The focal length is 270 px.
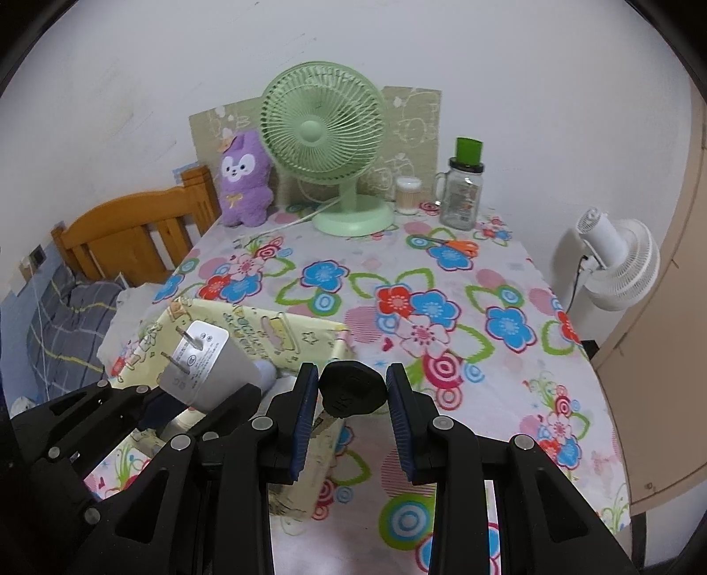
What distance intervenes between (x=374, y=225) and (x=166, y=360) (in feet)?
1.391

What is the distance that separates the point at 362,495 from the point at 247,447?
0.192 metres

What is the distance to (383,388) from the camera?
0.113 metres

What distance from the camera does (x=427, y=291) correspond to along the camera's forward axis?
0.390 metres

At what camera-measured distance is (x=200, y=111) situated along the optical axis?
46.6 cm

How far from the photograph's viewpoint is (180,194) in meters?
0.577

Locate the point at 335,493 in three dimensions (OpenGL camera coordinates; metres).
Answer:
(-0.014, -0.172, -0.203)

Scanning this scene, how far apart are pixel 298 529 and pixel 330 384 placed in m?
0.178

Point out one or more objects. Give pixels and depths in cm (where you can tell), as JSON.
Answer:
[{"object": "purple plush toy", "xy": [243, 182], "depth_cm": 51.2}, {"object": "flowered tablecloth", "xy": [442, 310], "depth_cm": 36.0}, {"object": "yellow fabric bin", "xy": [248, 327], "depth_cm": 25.0}, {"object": "white fan", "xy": [619, 266]}, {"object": "wooden bed headboard", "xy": [133, 235], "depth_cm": 66.1}]

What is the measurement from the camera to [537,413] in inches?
9.28

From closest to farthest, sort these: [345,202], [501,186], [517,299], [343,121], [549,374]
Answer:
[549,374] < [343,121] < [517,299] < [345,202] < [501,186]

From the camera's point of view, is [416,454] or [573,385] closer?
[416,454]

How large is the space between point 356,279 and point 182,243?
0.604 m

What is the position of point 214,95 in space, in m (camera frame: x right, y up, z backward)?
(-0.321, 0.490, -0.442)

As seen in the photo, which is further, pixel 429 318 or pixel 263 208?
pixel 263 208

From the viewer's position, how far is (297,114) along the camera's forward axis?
330 mm

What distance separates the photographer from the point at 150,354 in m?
0.216

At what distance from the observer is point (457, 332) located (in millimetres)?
331
